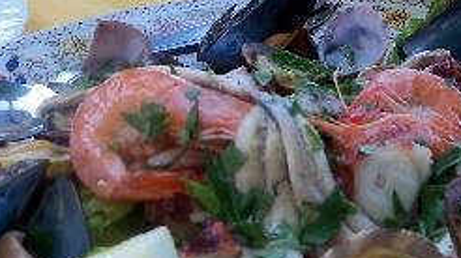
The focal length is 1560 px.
How far does the shrimp at (148, 133) lie from the point of view of this shot? Measure in metres.
The depth of the shrimp at (148, 133) is 0.400 meters.
